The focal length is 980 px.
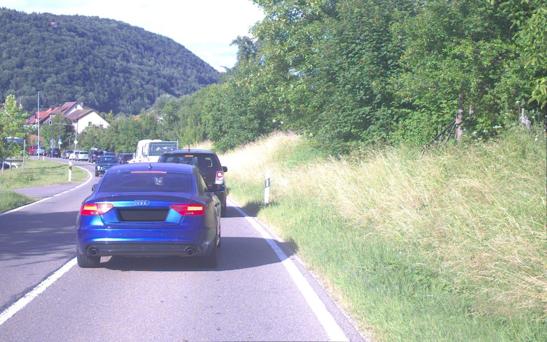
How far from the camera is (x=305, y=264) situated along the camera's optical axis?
44.9 ft

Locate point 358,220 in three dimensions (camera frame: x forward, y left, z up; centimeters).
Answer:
(1840, -164, -99)

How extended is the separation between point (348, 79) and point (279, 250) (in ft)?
65.6

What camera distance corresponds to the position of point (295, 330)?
8.57m

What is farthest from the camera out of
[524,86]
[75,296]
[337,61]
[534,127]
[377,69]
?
[337,61]

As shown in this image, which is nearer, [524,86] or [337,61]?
[524,86]

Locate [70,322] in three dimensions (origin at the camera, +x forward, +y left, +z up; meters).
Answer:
(8.97, 1.84, -1.41)

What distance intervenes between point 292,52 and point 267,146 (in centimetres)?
2875

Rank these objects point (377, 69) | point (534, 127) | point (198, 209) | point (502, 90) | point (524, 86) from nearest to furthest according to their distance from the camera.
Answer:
point (198, 209) → point (534, 127) → point (524, 86) → point (502, 90) → point (377, 69)

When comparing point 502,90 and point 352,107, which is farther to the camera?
point 352,107

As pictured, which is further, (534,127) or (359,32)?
(359,32)

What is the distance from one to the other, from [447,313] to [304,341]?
142 centimetres

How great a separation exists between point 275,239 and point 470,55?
827 centimetres

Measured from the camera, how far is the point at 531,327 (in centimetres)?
769

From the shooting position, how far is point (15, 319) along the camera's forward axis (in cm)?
903

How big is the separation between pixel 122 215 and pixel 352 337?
4.49 metres

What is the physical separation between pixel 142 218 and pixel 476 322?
197 inches

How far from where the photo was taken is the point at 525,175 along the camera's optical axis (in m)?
15.5

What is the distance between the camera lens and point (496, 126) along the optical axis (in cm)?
2247

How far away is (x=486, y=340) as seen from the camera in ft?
25.0

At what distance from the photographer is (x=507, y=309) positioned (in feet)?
29.4

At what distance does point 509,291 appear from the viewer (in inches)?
383

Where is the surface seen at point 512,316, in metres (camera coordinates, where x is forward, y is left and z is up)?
(8.21, -2.02, -1.24)
